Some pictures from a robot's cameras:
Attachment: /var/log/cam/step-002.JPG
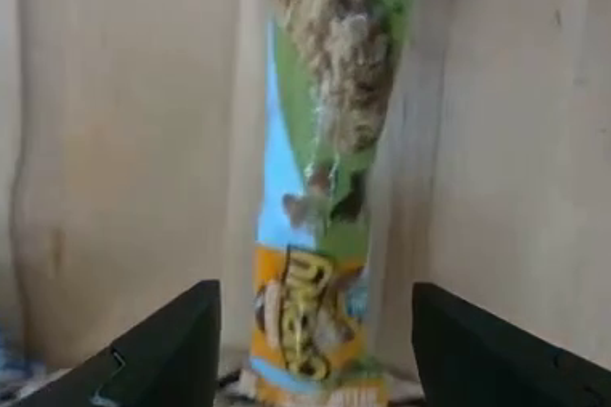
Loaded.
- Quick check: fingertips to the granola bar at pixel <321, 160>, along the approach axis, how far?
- Close to 0.5 in.
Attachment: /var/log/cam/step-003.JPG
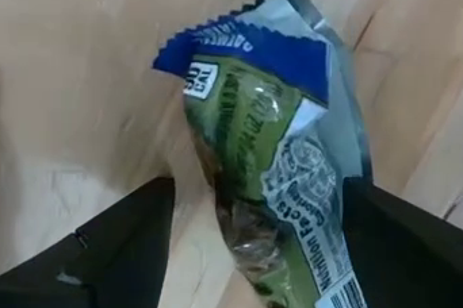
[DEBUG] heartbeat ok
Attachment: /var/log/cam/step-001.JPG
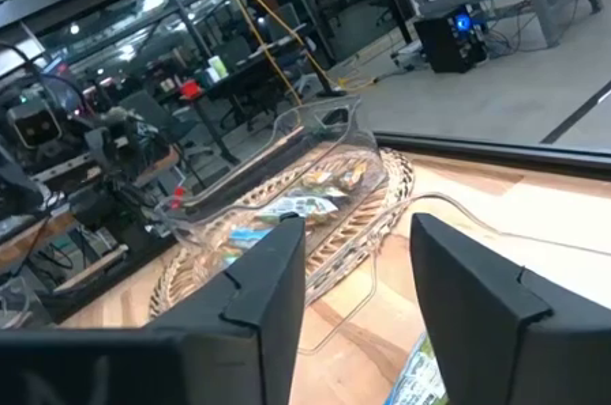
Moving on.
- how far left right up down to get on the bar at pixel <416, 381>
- The offset is 1.6 in to the right and 5.9 in down.
